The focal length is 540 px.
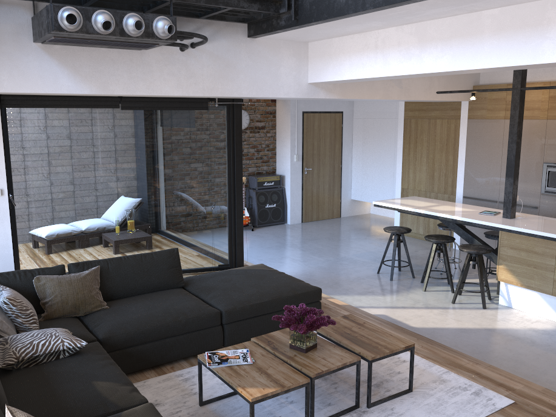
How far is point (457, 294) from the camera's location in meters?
5.95

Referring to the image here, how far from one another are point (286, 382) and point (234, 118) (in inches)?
152

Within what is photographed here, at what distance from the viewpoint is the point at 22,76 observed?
4.50 meters

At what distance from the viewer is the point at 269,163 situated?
34.0ft

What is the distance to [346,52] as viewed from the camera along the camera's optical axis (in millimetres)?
5622

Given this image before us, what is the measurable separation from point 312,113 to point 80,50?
598 cm

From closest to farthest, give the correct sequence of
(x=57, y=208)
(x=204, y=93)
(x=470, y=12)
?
1. (x=470, y=12)
2. (x=204, y=93)
3. (x=57, y=208)

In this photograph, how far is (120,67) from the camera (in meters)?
4.95

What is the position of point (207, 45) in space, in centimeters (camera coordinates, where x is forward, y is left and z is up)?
(542, 71, 164)

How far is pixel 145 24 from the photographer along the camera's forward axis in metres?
4.31

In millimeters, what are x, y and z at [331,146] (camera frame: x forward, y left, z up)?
(10574, -1057, 1207)

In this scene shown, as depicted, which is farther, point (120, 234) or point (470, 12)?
point (120, 234)

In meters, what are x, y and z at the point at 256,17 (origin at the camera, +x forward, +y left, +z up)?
(5.41, 0.22, 1.91)

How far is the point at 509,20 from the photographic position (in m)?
4.12

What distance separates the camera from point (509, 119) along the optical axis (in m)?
7.46

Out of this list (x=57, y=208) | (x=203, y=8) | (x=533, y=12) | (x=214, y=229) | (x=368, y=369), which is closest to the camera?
(x=368, y=369)

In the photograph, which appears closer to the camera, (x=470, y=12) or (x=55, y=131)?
(x=470, y=12)

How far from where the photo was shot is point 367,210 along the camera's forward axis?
11.4 meters

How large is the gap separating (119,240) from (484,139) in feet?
17.3

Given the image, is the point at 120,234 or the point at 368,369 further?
the point at 120,234

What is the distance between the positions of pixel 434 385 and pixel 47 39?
3.98m

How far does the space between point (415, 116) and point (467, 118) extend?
0.98 metres

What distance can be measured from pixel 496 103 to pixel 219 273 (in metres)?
4.86
